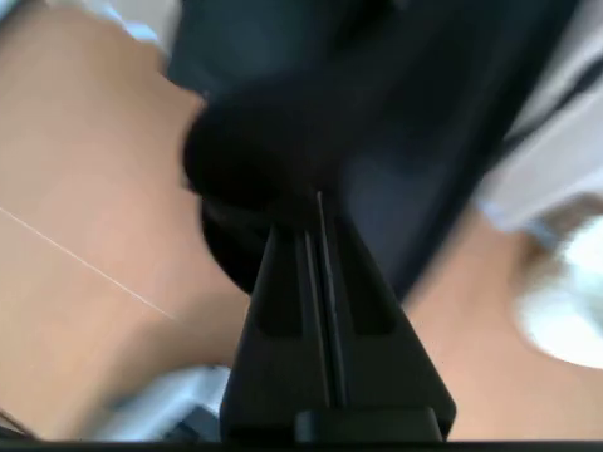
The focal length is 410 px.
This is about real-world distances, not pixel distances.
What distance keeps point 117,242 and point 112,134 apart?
41.6 cm

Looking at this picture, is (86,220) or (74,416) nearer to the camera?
(74,416)

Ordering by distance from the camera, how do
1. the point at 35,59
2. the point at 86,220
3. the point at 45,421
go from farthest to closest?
the point at 35,59, the point at 86,220, the point at 45,421

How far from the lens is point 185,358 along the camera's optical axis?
1.236 m

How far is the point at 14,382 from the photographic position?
1.177m

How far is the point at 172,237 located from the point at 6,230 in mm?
563

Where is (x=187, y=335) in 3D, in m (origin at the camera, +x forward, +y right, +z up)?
(1.258, -0.352, -0.341)

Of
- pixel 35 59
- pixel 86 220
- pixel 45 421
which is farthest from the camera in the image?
pixel 35 59

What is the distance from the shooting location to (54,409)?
115.9 cm

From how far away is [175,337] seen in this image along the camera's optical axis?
1.254 meters

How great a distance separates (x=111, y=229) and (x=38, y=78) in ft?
2.359

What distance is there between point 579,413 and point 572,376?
10.4 centimetres

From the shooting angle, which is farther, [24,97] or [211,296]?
[24,97]

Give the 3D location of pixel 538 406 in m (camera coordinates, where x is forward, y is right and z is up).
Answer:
(1.232, 0.696, -0.530)

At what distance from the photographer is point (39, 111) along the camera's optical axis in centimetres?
148.3

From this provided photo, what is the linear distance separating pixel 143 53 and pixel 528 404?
5.909ft

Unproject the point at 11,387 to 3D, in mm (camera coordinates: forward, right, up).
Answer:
(1171, -862, -482)

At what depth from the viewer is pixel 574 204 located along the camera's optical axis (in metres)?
1.210

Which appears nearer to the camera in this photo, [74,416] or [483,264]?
[74,416]

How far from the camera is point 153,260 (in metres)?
1.323

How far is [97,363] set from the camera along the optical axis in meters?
1.209

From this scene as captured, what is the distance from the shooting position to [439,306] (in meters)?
1.318

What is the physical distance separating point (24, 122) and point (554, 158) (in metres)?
1.731
